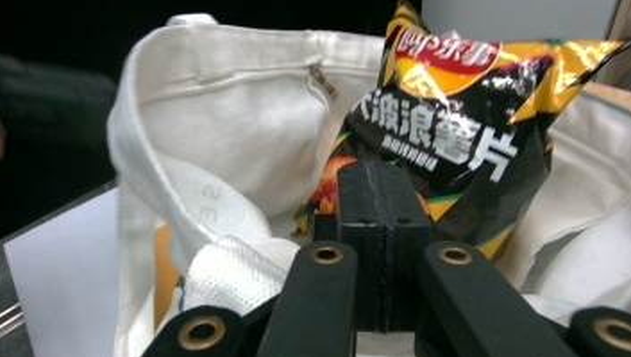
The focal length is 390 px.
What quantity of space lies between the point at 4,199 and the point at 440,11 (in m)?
1.640

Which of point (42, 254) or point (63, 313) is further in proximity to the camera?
point (42, 254)

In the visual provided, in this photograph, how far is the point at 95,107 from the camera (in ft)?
0.568

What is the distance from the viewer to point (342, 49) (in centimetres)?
26.9

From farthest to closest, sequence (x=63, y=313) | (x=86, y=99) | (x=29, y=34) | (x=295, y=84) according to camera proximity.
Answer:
(x=29, y=34), (x=63, y=313), (x=295, y=84), (x=86, y=99)

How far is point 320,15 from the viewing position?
1372 mm

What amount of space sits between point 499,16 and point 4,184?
1.708m

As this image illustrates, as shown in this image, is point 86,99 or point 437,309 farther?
point 86,99

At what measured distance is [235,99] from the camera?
0.775 ft

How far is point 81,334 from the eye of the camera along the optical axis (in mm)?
287

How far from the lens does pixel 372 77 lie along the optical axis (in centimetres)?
27.1

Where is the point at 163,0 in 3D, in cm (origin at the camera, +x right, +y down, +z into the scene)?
(-41.3, -48.5, 106.2)

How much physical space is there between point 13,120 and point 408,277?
0.591 feet

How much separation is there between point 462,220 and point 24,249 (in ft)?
1.215

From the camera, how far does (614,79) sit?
1351 mm

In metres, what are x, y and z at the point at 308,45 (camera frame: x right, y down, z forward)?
(-0.005, -0.092, 0.265)

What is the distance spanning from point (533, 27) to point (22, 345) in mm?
1868

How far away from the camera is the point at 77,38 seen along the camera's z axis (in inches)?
38.94

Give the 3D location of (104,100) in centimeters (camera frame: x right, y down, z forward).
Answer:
(-9.3, -3.5, 17.6)

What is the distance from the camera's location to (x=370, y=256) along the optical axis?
0.081 m

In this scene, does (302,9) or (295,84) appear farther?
(302,9)

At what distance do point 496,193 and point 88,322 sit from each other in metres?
0.292

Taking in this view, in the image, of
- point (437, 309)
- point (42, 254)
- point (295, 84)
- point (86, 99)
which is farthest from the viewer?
point (42, 254)
